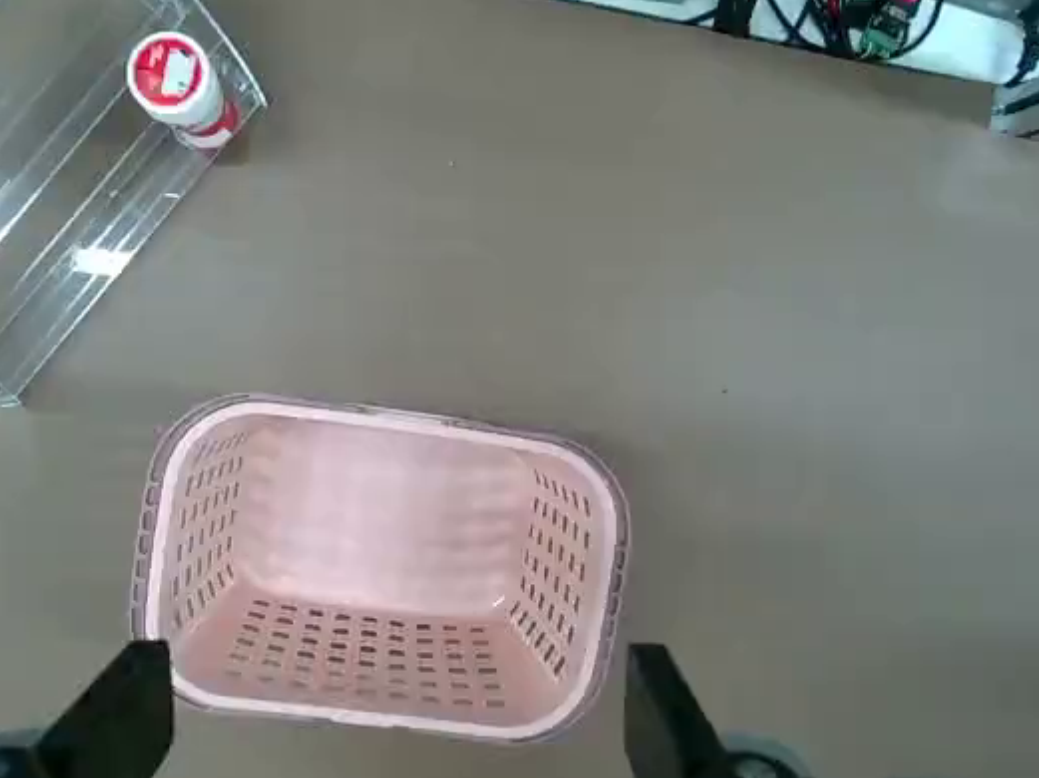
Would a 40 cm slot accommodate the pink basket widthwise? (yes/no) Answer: Yes.
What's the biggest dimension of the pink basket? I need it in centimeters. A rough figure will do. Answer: 30 cm.
